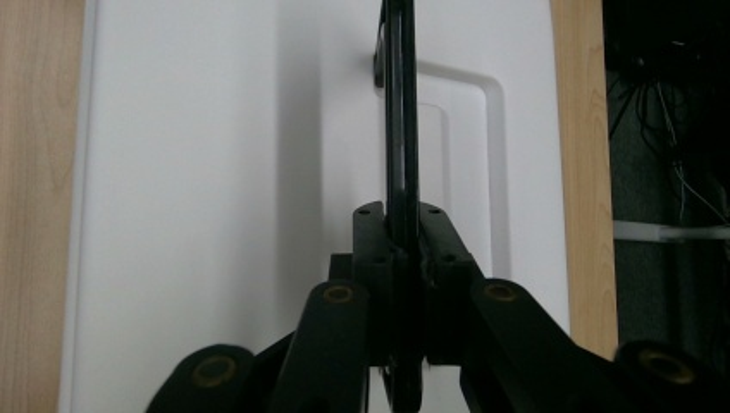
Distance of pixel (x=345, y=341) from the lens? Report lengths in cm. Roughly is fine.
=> 6
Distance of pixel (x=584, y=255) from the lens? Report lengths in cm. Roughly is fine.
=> 37
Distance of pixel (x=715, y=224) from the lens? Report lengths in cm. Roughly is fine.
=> 149
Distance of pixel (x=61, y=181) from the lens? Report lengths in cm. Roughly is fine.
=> 21
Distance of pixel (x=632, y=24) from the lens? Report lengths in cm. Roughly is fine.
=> 122
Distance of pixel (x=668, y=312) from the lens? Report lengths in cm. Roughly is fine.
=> 140
